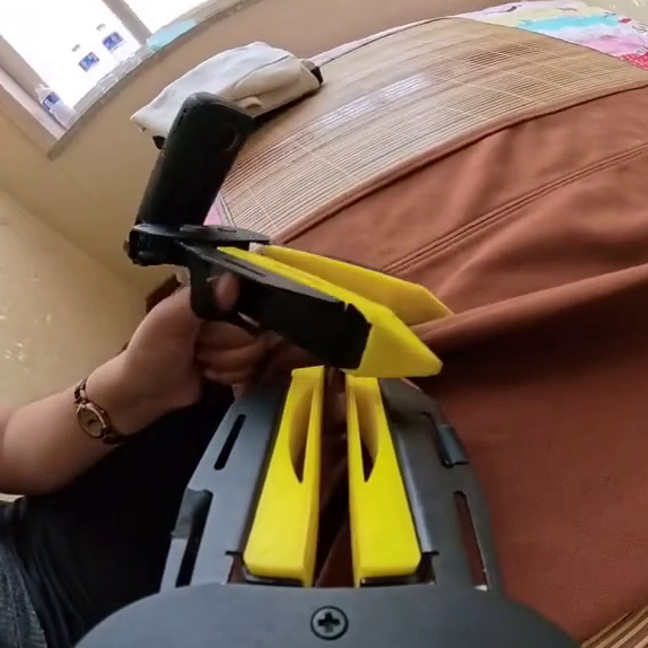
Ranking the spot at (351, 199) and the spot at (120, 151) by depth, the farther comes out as the spot at (120, 151).
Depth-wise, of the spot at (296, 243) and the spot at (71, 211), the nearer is the spot at (296, 243).
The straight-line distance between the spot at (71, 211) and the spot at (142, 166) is 40.6 cm.
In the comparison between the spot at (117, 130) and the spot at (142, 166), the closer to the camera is the spot at (117, 130).
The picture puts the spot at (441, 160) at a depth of 25.6 cm.
